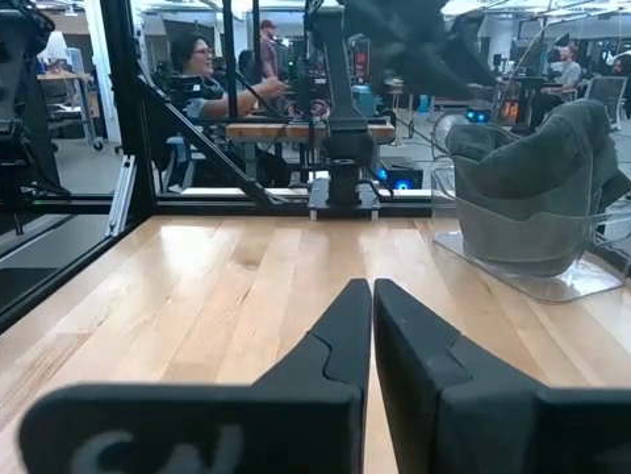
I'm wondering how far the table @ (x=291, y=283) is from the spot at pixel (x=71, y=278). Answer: 29.4 cm
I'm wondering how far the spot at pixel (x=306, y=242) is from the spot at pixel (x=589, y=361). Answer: 41.4 cm
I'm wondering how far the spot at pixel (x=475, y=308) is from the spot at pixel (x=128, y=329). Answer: 38.1 cm
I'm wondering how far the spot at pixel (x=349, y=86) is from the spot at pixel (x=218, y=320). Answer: 45.2 cm
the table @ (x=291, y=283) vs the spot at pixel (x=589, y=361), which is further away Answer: the table @ (x=291, y=283)
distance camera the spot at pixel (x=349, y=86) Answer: 71.8 cm
